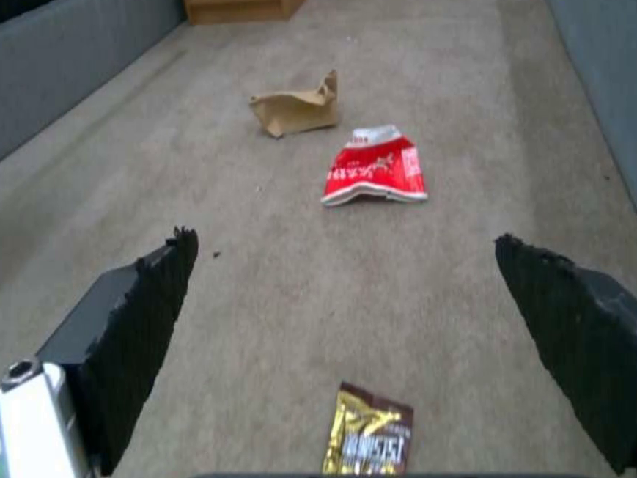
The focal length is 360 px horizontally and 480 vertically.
The distance from the camera to the spot at pixel (204, 441) is 14.3 inches.
From the camera's viewpoint, the closer of the spot at pixel (107, 412) and the spot at pixel (355, 315) is the spot at pixel (107, 412).
Measured from the camera, the closer of the spot at pixel (53, 284) and the spot at pixel (314, 108) is the spot at pixel (53, 284).
In this image, the depth of the spot at pixel (466, 453) is roughly 12.8 inches.
The spot at pixel (14, 294) appears at a camera distance of 21.2 inches.
